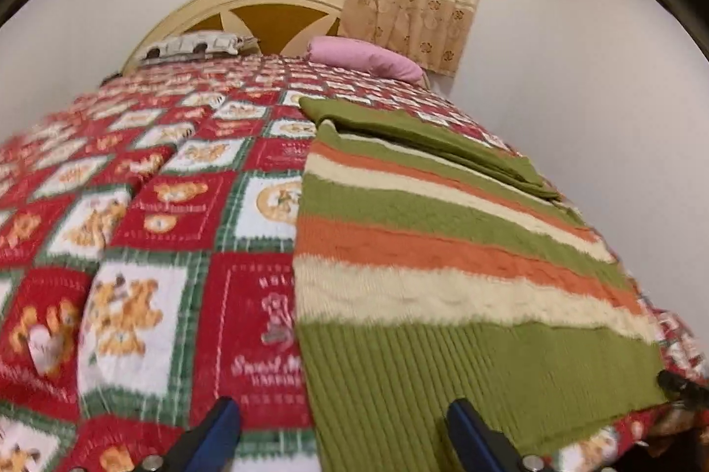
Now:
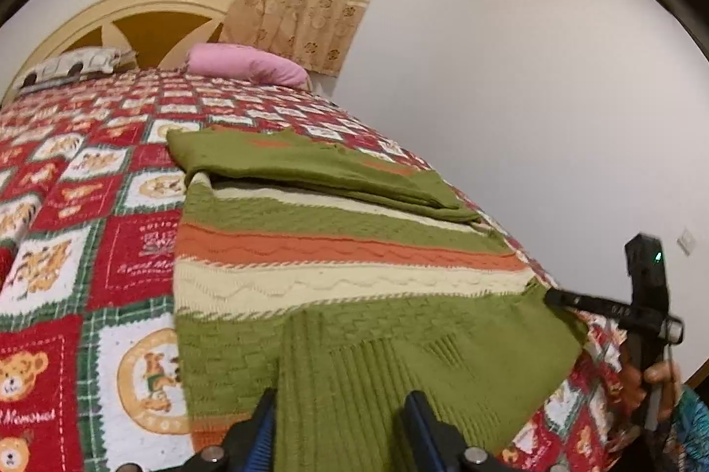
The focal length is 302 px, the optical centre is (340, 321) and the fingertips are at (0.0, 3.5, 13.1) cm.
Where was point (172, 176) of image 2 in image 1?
[305, 124]
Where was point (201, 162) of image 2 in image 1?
[327, 113]
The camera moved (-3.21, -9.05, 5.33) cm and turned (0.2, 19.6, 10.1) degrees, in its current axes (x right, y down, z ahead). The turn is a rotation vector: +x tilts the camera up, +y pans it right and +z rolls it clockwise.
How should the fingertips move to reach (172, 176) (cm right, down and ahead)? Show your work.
In image 1: (305, 124)
Lens distortion: too large to triangulate
Depth ~ 22.7 cm
Right of the camera ~ -15.8 cm
Down from the camera ~ -13.6 cm
From the fingertips = (right, down, depth) - fingertips = (-15.8, -13.6, 22.7) - (0.0, 3.5, 13.1) = (-15.8, -17.1, 9.6) cm
Between the fingers? no
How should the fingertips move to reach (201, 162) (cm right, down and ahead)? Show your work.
In image 1: (327, 113)
Lens distortion: too large to triangulate
Depth ~ 20.2 cm
Right of the camera ~ -11.4 cm
Down from the camera ~ -13.0 cm
From the fingertips = (right, down, depth) - fingertips = (-11.4, -13.0, 20.2) - (0.0, 3.5, 13.1) = (-11.4, -16.5, 7.1) cm
Between the fingers? no
